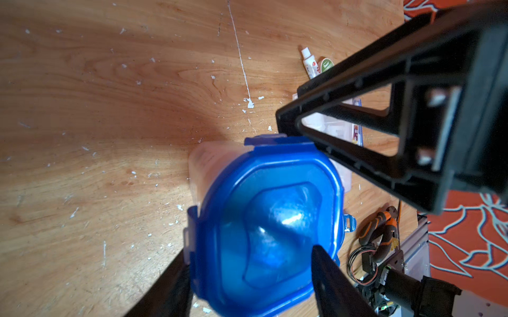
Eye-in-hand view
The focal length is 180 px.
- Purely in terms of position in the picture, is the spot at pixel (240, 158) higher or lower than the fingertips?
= higher
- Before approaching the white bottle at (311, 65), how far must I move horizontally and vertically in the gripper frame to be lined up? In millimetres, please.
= right by 88; up by 77
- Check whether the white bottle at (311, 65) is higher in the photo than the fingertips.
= yep
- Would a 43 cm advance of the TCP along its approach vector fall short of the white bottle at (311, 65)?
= nope
